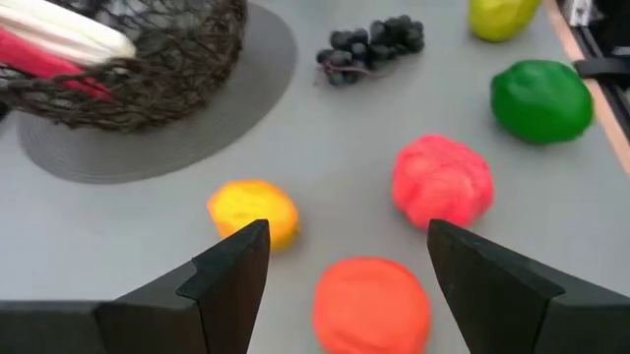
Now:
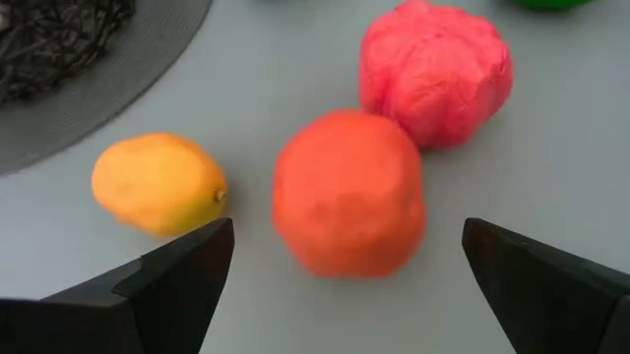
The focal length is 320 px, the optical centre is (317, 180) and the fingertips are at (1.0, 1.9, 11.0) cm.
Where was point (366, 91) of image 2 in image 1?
[400, 189]
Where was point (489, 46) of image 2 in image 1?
[480, 176]
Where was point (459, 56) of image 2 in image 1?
[461, 181]
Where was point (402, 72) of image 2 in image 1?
[425, 184]
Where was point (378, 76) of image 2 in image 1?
[409, 182]
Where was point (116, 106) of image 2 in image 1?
[212, 147]
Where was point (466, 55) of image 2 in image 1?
[465, 181]
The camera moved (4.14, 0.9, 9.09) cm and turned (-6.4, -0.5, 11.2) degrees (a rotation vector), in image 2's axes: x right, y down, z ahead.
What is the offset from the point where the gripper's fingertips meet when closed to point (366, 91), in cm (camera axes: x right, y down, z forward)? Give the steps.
Match in image 1: (400, 189)
Lens distortion: small
Corrected for the turn = (400, 189) rotated by (6.4, 0.5, -11.2) degrees = (400, 137)
Parallax in y = 137 − 91 = 46 px
Pixels from centre = 137 − 180 = -43 px
Depth = (focal length × move down − pixels from centre × move ahead) / parallax = (320 × 0.9 − (-43) × 9.09) / 46 = (288 − (-390.87)) / 46 = 678.87 / 46 = 14.8 cm
Right of the camera = (x − centre x) × depth / focal length = (366 − 317) × 14.8 / 320 = 2.3 cm
Down from the camera = (y − centre y) × depth / focal length = (91 − 180) × 14.8 / 320 = -4.1 cm
From the fingertips = (right, down, depth) − fingertips = (2.3, -4.1, 14.8) − (1.0, 1.9, 11.0) = (1.3, -6.0, 3.8) cm
Between the fingers? no
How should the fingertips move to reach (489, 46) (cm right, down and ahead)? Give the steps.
Match in image 1: (480, 176)
Lens distortion: small
Corrected for the turn = (480, 176) rotated by (6.4, 0.5, -11.2) degrees = (478, 108)
Parallax in y = 108 − 46 = 62 px
Pixels from centre = 108 − 180 = -72 px
Depth = (focal length × move down − pixels from centre × move ahead) / parallax = (320 × 0.9 − (-72) × 9.09) / 62 = (288 − (-654.48)) / 62 = 942.48 / 62 = 15.2 cm
Right of the camera = (x − centre x) × depth / focal length = (489 − 317) × 15.2 / 320 = 8.2 cm
Down from the camera = (y − centre y) × depth / focal length = (46 − 180) × 15.2 / 320 = -6.4 cm
From the fingertips = (right, down, depth) − fingertips = (8.2, -6.4, 15.2) − (1.0, 1.9, 11.0) = (7.2, -8.3, 4.2) cm
Between the fingers? no
